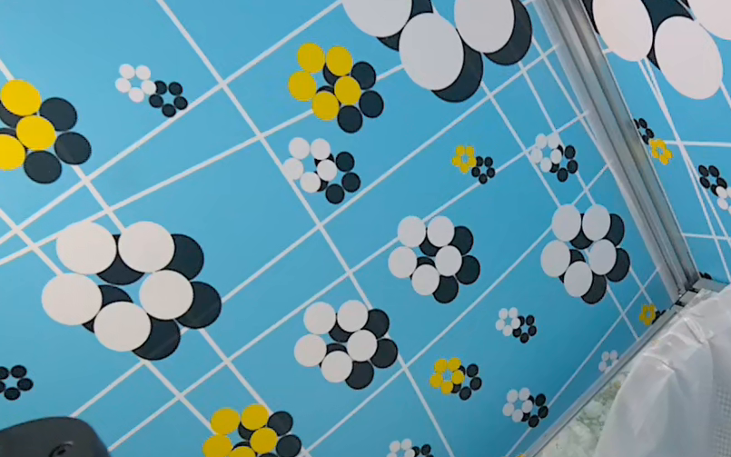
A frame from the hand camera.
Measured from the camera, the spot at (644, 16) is 65cm away.
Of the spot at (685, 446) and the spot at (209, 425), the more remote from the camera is the spot at (209, 425).
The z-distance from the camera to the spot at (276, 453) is 71cm.
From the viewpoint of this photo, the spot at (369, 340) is 73cm away.
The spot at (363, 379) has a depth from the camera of 73cm.
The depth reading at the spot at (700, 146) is 67cm.
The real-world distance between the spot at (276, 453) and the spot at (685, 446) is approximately 50cm.
